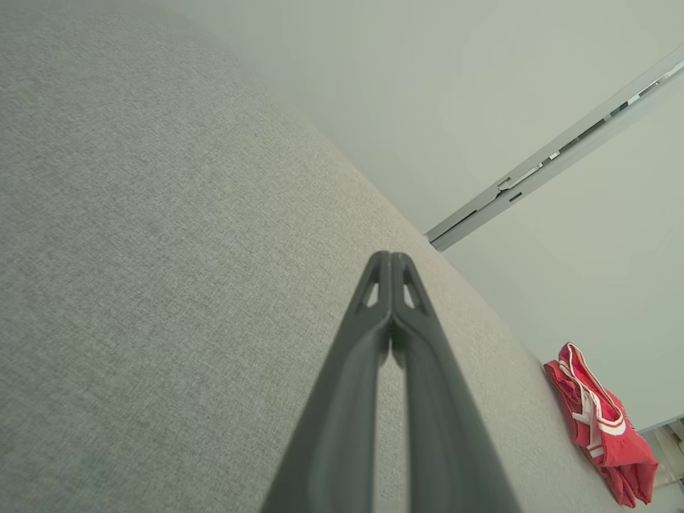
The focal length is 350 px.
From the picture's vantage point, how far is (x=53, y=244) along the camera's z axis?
0.589 ft

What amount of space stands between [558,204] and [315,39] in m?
0.69

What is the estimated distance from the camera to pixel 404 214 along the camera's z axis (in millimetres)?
908

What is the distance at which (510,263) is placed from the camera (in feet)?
3.04

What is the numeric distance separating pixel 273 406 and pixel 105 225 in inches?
5.43

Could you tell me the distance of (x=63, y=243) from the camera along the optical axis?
182 millimetres

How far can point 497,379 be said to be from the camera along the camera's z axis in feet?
1.34

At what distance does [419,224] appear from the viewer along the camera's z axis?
917 millimetres

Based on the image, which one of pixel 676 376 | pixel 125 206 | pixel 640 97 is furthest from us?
pixel 676 376

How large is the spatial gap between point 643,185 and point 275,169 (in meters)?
0.85

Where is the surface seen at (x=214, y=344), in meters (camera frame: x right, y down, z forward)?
(-0.071, 0.050, 0.206)

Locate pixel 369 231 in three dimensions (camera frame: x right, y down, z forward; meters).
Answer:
(0.032, -0.029, 0.394)

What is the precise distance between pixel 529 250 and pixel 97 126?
0.94m

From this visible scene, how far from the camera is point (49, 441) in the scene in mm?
149

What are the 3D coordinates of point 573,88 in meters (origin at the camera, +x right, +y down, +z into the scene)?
(0.494, -0.360, 0.678)

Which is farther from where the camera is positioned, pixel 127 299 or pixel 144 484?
pixel 127 299

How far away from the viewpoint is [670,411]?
1084mm

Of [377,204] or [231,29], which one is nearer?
[377,204]

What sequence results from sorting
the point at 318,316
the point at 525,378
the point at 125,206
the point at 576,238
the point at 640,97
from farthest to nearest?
the point at 576,238, the point at 640,97, the point at 525,378, the point at 318,316, the point at 125,206

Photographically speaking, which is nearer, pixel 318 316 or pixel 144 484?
pixel 144 484

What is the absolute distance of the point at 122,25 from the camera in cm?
31.9

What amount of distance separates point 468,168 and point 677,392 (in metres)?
1.09

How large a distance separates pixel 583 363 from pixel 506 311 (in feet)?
1.55
